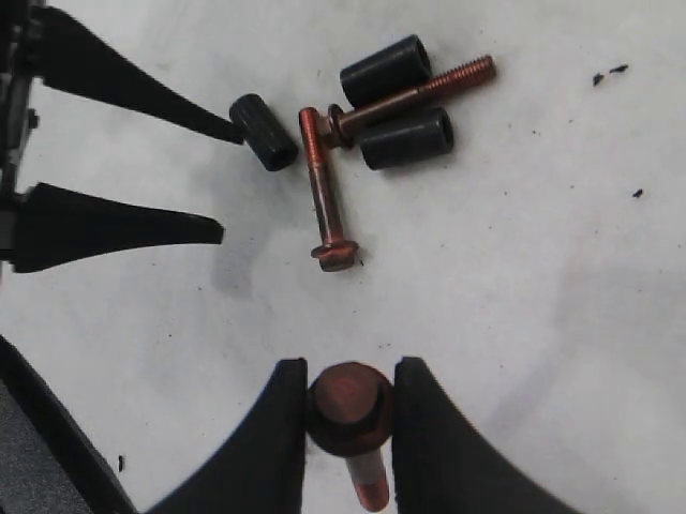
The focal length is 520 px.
Give the depth of the surface at column 85, row 287 relative to the camera. I need it in cm.
Approximately 29.9 centimetres.
Range to the surface at column 650, row 270 (cm)?
I'd estimate 17.1 centimetres.
What's the depth to the surface at column 131, row 329 (cm)?
28.1 centimetres from the camera.
